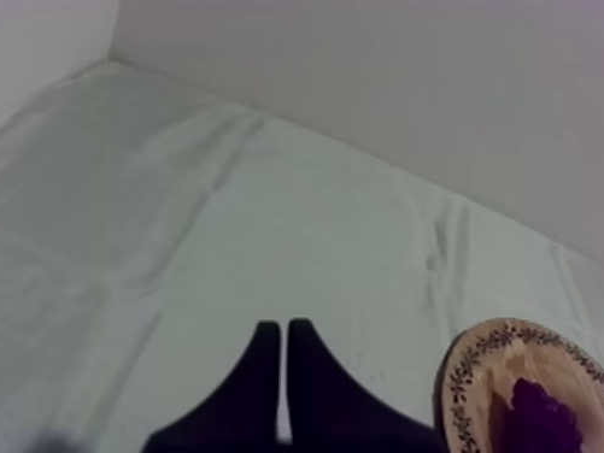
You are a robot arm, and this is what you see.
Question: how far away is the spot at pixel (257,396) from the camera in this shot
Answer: It's roughly 7.8 cm from the lens.

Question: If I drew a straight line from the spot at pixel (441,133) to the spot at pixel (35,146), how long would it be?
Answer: approx 51.7 cm

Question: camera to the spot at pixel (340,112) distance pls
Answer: The camera is 63.8 cm from the spot at pixel (340,112).

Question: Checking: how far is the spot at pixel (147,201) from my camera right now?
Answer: Estimated at 42.8 cm.

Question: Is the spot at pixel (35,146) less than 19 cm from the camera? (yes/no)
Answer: No.

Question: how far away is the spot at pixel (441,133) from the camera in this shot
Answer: It's 62.3 cm away.

